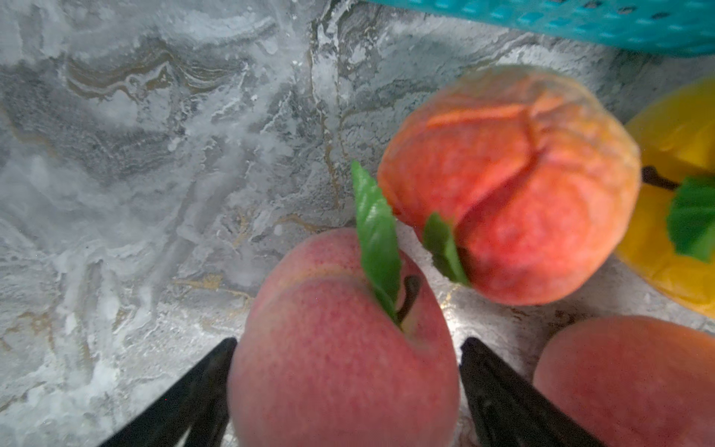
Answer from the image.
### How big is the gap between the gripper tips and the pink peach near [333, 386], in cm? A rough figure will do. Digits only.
4

